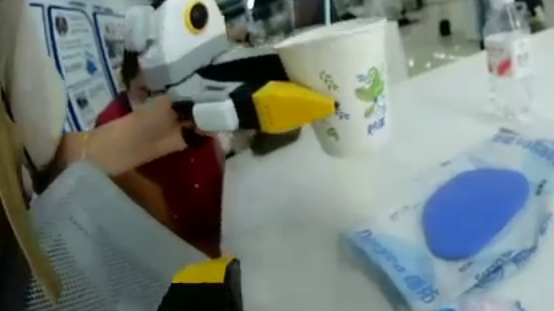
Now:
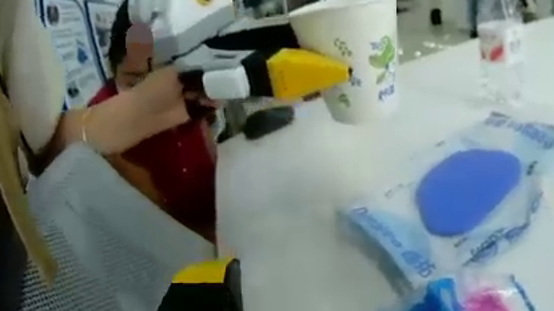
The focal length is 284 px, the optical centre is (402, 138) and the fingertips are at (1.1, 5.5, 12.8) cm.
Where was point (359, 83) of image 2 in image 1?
[347, 116]
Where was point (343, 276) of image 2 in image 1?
[346, 300]
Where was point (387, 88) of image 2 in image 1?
[376, 122]
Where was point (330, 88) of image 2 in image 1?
[318, 122]
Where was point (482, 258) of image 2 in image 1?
[488, 283]
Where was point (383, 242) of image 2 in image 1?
[385, 267]
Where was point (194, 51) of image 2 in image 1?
[186, 80]
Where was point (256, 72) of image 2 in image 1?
[244, 106]
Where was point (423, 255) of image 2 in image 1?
[427, 280]
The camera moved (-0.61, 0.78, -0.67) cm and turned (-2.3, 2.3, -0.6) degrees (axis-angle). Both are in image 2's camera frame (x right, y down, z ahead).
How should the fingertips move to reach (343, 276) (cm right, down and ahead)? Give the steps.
In image 1: (346, 300)
Lens distortion: too large to triangulate
Estimated depth ~ 19.6 cm
Right of the camera ~ -4.5 cm
Down from the camera ~ 10.6 cm
Offset = (right, down, depth) - fingertips = (-4.5, 10.6, 19.6) - (1.1, 5.5, 12.8) = (-5.6, 5.1, 6.8) cm
Is that point where the fingertips would close? no
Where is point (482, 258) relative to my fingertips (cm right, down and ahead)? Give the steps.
In image 1: (488, 283)
Lens distortion: too large to triangulate
Estimated depth ~ 18.2 cm
Right of the camera ~ 5.7 cm
Down from the camera ~ 8.5 cm
Offset = (right, down, depth) - fingertips = (5.7, 8.5, 18.2) - (1.1, 5.5, 12.8) = (4.6, 3.0, 5.4) cm
Is that point where the fingertips would close? no
